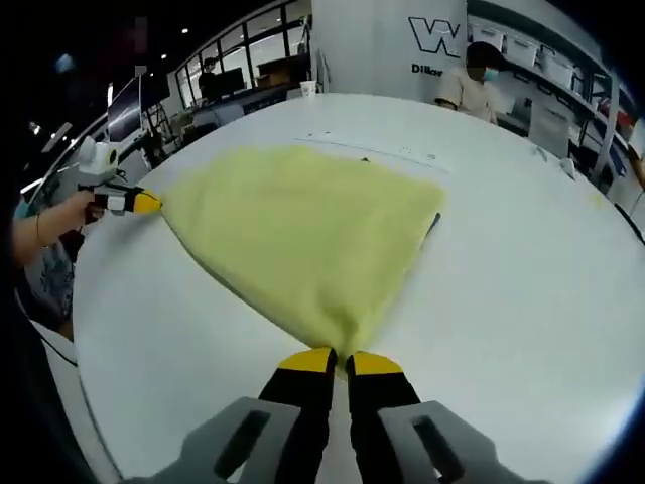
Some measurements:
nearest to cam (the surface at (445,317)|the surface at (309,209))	the surface at (445,317)
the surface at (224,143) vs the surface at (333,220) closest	the surface at (333,220)
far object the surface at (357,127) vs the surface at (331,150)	the surface at (357,127)
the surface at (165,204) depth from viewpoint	265 mm
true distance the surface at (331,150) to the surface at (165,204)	289 mm
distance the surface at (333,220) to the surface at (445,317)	116 mm
